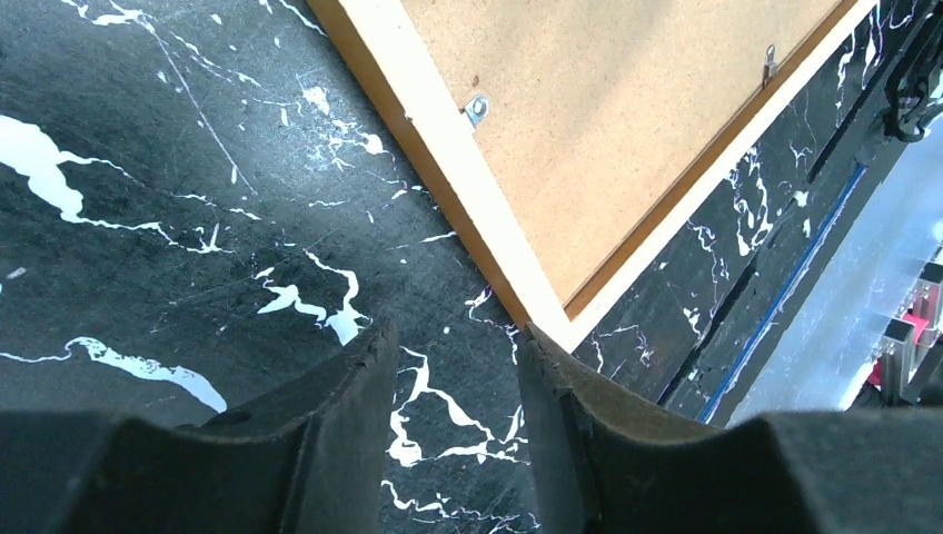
[request] does the gripper need to shift right to line up with the brown backing board located at [617, 80]
True or false?
[reply] True
[request] How far do I shift left or right to line up with the small metal clip located at [771, 67]? A rough figure will do. Reply in plain English.
[reply] About 0.17 m right.
[request] Going 0.08 m along the direction the fingers point: short of the brown backing board located at [617, 80] still? True or false?
[reply] True
[request] In the direction the gripper is pointing, how far off is the small metal clip located at [771, 67]? A rough figure will do. Reply in plain English.
[reply] Around 0.17 m to go.
